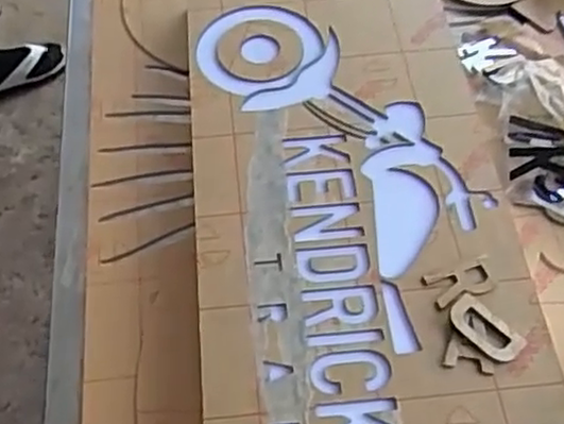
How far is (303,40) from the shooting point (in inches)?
34.19

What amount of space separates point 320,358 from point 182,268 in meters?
0.17

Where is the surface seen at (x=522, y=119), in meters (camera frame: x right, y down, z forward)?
(0.271, -0.104, 0.846)

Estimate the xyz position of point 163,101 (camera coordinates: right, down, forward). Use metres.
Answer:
(-0.139, -0.129, 0.867)

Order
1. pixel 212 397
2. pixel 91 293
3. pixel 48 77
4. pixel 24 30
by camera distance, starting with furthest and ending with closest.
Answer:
pixel 24 30 → pixel 48 77 → pixel 91 293 → pixel 212 397

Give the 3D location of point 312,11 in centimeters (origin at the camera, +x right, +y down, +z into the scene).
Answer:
(3.7, -24.3, 89.9)

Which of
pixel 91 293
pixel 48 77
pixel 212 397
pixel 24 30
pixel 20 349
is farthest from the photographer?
pixel 24 30

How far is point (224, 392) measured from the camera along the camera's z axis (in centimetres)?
62.8

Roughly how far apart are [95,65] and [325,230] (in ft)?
1.23

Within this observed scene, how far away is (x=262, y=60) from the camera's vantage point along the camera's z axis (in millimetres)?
844

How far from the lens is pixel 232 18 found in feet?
2.92

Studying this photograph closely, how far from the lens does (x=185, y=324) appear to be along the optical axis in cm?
69.9

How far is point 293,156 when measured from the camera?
0.77 m

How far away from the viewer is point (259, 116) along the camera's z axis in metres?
0.80

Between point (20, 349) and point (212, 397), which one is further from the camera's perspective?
point (20, 349)

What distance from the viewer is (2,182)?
1738 millimetres

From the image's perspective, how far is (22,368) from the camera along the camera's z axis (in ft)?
4.83

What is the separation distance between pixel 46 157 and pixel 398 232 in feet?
4.10

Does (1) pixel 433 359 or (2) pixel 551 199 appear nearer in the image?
(1) pixel 433 359

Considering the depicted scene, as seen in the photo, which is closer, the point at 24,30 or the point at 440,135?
the point at 440,135

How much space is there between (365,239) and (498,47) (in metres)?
0.35

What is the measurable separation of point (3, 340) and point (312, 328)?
104.2 centimetres

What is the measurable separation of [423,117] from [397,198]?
110mm
